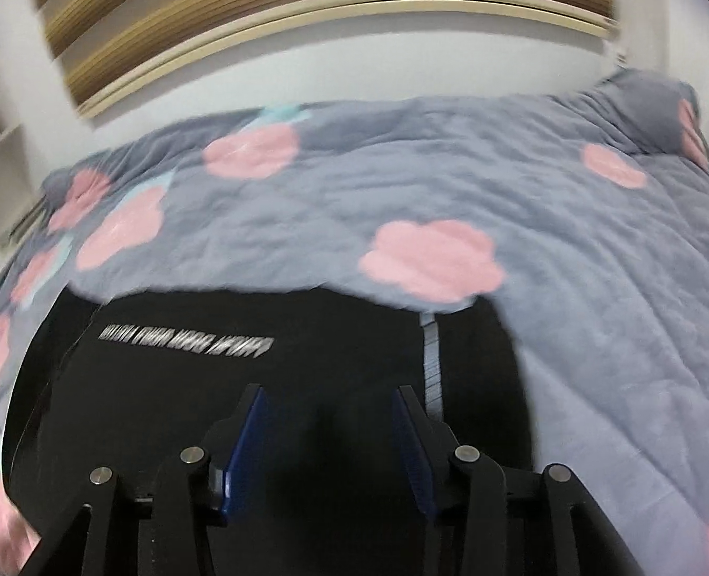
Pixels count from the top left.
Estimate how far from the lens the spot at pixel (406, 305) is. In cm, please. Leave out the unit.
30.8

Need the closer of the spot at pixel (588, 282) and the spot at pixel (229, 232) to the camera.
spot at pixel (588, 282)

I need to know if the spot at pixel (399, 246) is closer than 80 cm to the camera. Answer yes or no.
Yes

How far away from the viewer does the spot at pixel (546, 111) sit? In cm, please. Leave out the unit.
46.3

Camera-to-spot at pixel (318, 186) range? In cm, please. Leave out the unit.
47.0

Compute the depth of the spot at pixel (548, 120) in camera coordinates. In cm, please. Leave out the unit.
45.3

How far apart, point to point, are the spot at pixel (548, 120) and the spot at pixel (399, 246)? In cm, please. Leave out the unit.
40.9

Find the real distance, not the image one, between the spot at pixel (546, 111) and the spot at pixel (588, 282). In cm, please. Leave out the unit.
38.5

